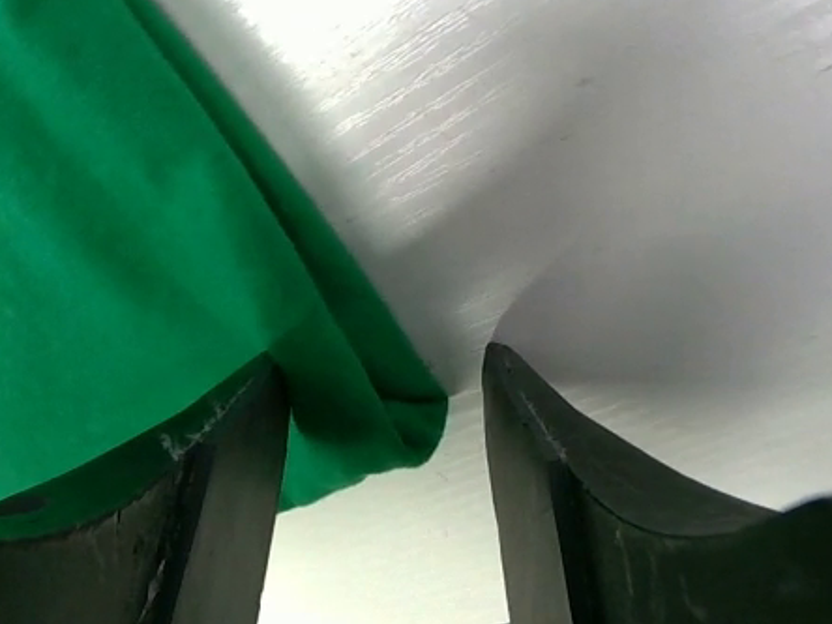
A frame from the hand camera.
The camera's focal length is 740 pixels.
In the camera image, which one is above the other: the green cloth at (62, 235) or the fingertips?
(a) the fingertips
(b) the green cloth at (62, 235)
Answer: (b) the green cloth at (62, 235)
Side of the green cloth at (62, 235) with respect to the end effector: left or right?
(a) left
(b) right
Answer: (a) left
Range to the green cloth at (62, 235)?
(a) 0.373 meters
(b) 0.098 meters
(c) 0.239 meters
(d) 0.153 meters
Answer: (d) 0.153 meters
